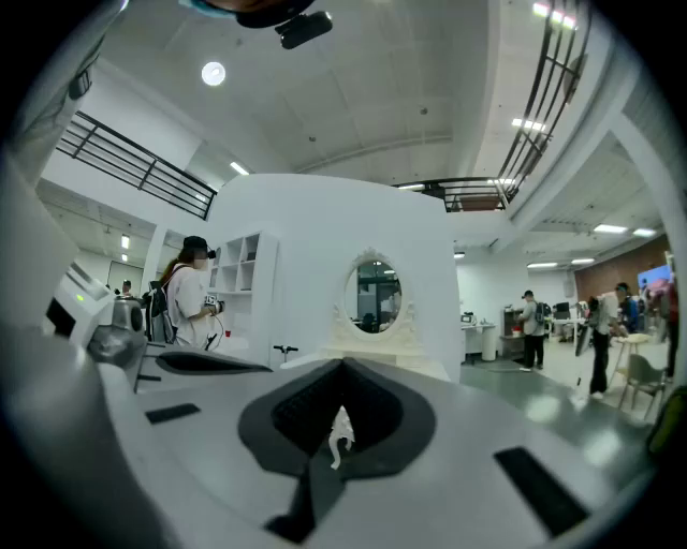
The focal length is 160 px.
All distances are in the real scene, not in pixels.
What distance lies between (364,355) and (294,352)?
2.106 ft

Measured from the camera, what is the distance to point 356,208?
1.401 meters

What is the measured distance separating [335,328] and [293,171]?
212.67 inches

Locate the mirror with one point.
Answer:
(374, 296)

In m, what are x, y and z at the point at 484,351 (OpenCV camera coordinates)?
(2.758, 1.493, 2.410)

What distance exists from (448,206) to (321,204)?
2.624 m

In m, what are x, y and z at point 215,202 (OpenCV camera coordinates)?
(-2.451, -1.396, 2.439)

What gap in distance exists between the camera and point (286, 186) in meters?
1.810

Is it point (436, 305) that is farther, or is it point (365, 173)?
point (365, 173)

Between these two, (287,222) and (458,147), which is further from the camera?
(458,147)

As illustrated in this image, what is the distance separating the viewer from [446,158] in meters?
3.688

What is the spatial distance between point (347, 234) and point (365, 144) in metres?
4.091

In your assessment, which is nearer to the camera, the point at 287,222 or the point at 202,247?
the point at 202,247

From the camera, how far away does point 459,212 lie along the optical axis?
95.34 inches

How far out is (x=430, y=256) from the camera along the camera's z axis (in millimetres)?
1121

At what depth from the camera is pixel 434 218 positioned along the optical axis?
3.827 feet

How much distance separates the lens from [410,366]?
2.899 feet

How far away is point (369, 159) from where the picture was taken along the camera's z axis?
414.2cm
